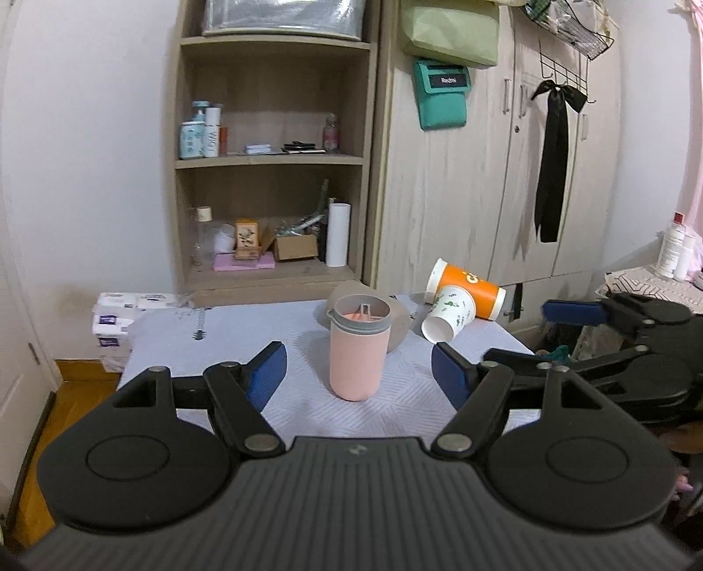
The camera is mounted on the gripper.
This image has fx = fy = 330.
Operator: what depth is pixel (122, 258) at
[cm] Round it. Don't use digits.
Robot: Ninety-seven centimetres
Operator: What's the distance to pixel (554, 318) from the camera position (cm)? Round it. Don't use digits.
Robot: Twenty-three centimetres
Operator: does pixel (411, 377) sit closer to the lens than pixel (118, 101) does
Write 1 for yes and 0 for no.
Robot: 1
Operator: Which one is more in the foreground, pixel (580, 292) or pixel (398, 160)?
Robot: Pixel (398, 160)
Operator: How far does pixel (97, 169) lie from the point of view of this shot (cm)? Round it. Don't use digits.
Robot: Eighty-three centimetres
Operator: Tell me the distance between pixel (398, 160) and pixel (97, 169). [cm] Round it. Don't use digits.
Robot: One hundred centimetres
